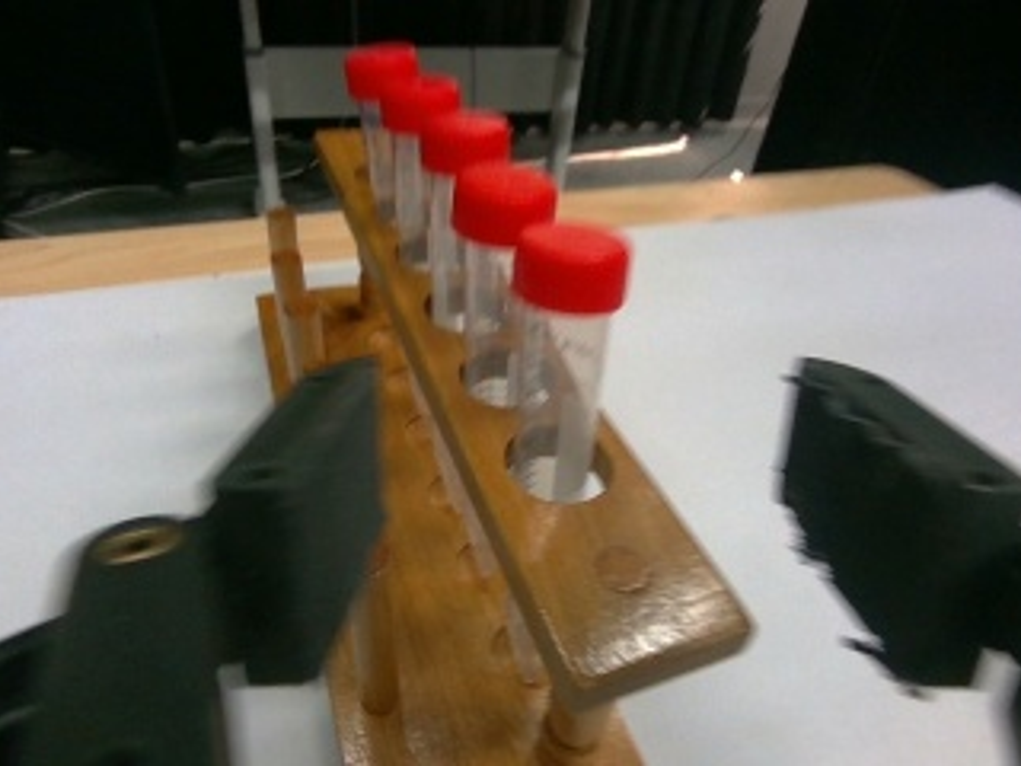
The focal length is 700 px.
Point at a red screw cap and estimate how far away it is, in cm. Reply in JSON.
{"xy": [569, 279], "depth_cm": 11.4}
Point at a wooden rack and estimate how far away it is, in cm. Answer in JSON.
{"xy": [611, 582], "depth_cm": 12.2}
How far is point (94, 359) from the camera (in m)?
0.282
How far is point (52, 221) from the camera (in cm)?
156.7
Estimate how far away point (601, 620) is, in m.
0.116
